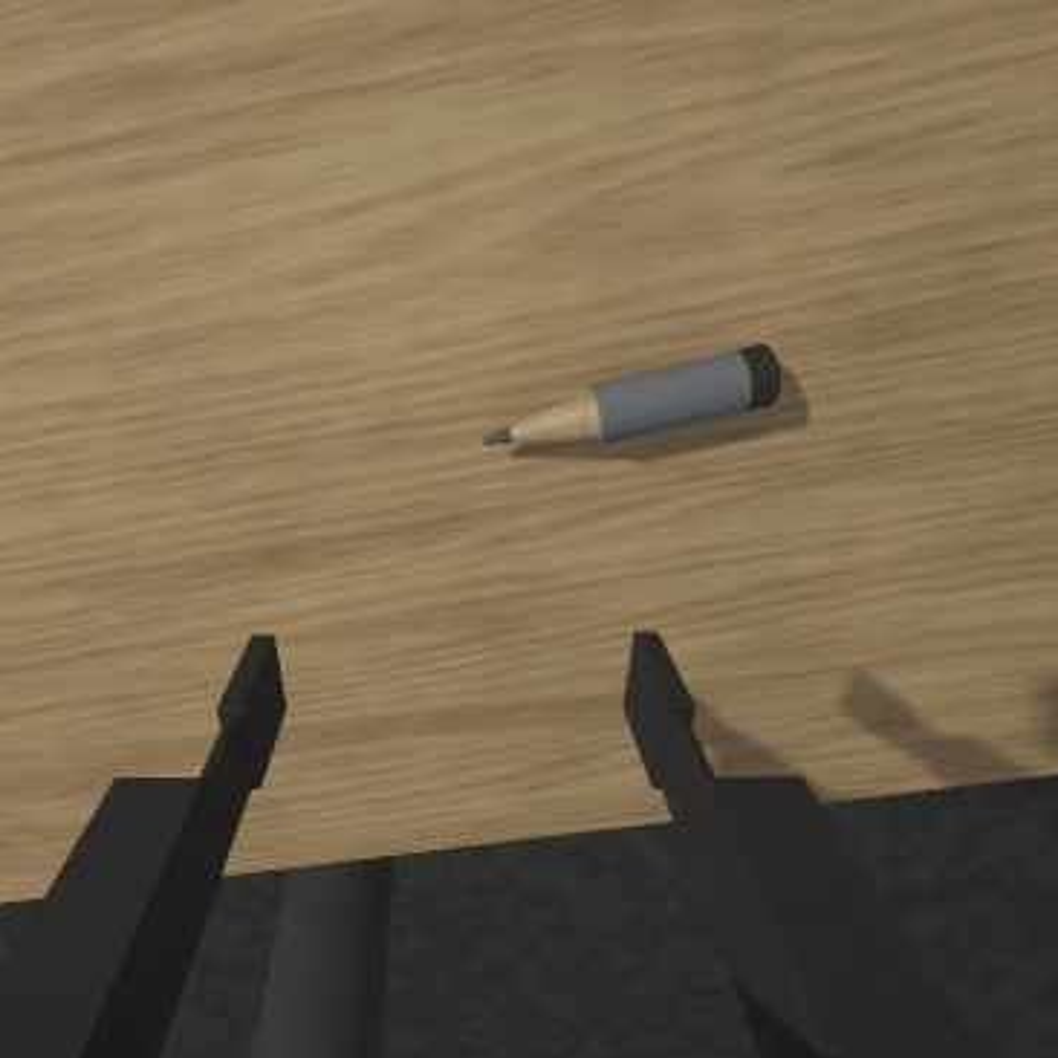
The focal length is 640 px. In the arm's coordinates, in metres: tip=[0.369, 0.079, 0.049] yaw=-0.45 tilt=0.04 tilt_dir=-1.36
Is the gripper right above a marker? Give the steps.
Marker: pixel (657, 400)
Where the gripper would land: (444, 472)
Gap right in the picture ≈ 0.063 m
Gap up in the picture ≈ 0.030 m
Picture right, in the arm's axes = (cos(yaw), sin(yaw)) = (cos(-0.45), sin(-0.45)) = (0.900, -0.435)
Picture up, in the arm's axes = (-sin(yaw), cos(yaw)) = (0.435, 0.900)
Move = gap right × picture right + gap up × picture up = 0.063 × (0.900, -0.435) + 0.030 × (0.435, 0.900) = (0.070, 0.000) m
Target = tip + move = (0.369, 0.079) + (0.070, 0.000) = (0.439, 0.079) m
Distance to move = √(0.070² + 0.000²) = 0.070 m
Lined up (within 0.02 m)? 0.070 ≥ 0.02, so no
